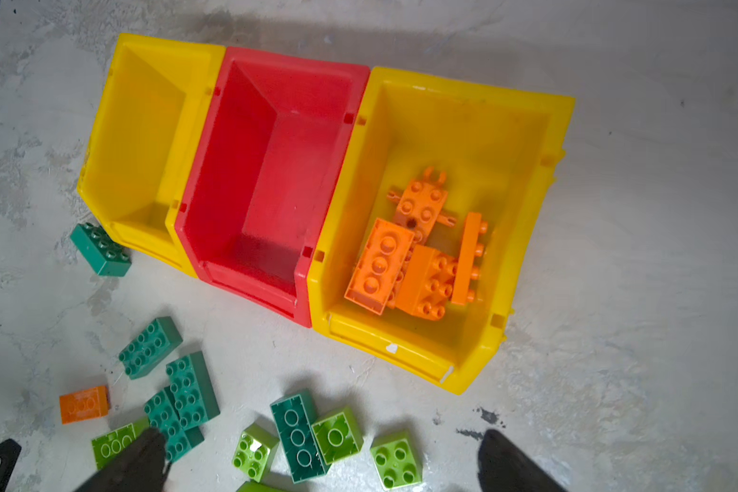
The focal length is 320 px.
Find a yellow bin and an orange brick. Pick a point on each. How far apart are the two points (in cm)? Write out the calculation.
Yellow bin: at (486, 132), depth ≈ 21.8 cm
Orange brick: at (388, 243), depth ≈ 24.8 cm
Offset in the image plane ≈ 9.1 cm
Depth offset = 24.8 − 21.8 = 3.0 cm
Distance = √(offset in the image plane² + depth offset²) = √(9.1² + 3.0²) = 9.6 cm
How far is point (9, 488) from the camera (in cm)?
42.0
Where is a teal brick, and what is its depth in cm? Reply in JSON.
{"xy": [103, 253], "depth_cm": 35.0}
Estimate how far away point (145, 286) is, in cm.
36.6
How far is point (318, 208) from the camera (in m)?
0.218
